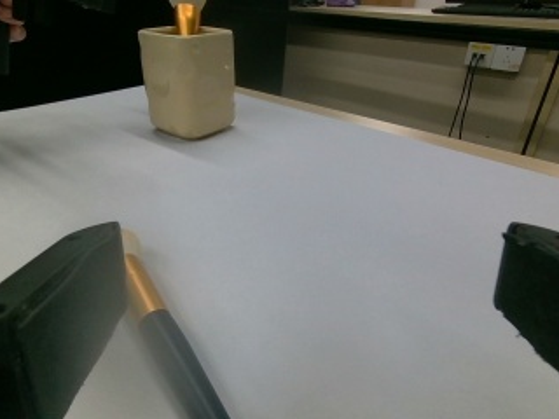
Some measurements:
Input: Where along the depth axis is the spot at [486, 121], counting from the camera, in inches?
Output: 53.8 inches.
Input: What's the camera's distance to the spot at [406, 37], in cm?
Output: 139.6 centimetres.
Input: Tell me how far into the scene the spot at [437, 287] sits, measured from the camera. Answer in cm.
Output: 22.6 centimetres.
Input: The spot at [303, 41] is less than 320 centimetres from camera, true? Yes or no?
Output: Yes.
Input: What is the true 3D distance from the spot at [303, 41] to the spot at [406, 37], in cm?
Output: 44.1 centimetres.
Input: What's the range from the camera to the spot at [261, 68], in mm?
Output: 1370 millimetres.
